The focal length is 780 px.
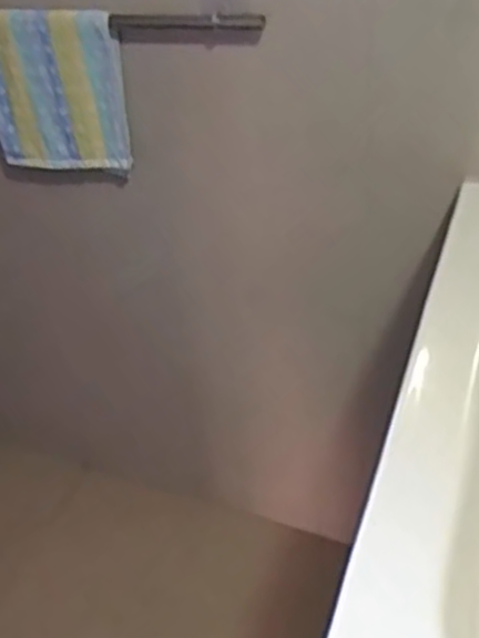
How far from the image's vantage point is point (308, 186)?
119.7 cm

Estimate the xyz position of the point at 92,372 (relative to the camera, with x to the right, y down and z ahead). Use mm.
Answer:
(-303, 111, 1613)

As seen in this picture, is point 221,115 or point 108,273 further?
point 108,273

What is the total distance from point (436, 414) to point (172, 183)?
0.658 meters

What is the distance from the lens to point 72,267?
1439 millimetres

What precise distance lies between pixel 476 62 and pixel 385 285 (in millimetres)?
351

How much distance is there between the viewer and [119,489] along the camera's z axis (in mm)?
1607

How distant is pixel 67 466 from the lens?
5.446 feet

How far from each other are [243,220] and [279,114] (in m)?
0.204

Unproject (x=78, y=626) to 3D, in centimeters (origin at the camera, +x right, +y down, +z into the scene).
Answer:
(-30.3, 57.2, 149.7)

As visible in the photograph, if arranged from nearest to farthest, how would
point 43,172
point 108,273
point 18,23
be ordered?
point 18,23, point 43,172, point 108,273

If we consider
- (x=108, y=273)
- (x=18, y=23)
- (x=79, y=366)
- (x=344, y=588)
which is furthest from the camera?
(x=79, y=366)

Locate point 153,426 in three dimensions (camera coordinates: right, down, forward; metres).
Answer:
(-0.173, 0.215, 1.586)

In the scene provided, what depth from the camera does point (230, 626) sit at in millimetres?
1442

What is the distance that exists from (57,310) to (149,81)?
64.5cm

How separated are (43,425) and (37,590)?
331 millimetres

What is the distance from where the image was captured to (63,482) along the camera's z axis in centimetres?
164.4

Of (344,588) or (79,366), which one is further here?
(79,366)

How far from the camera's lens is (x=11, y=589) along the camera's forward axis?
1.542 metres

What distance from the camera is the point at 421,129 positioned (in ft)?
3.691

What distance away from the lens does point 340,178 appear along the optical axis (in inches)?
46.66

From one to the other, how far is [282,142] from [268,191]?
90mm

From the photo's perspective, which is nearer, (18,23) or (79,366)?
(18,23)
